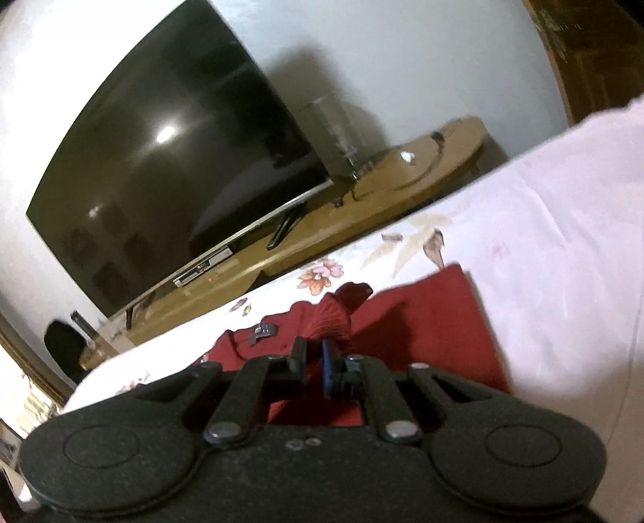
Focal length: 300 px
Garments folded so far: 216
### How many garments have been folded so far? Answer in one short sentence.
So far, 216 garments have been folded.

### distance camera point [311, 164]
In this image, the depth of point [311, 164] is roughly 74.8 cm.

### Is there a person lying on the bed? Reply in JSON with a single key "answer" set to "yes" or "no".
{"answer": "no"}

### Point [163, 162] to the sweater seen at [336, 318], how far?
The direct distance between point [163, 162] and the sweater seen at [336, 318] works out to 82.3 cm.

### Which is more close to camera, point [193, 179] or the sweater seen at [336, 318]?
Of point [193, 179] and the sweater seen at [336, 318], the one in front from the camera's view is the sweater seen at [336, 318].

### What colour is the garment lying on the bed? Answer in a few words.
Dark red

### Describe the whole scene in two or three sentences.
The view is tilted and looks across a bed with a pale, flower-patterned cover, where a red garment lies in front of a dark gripper. Behind the bed, a large television stands on a long wooden surface against a light wall.

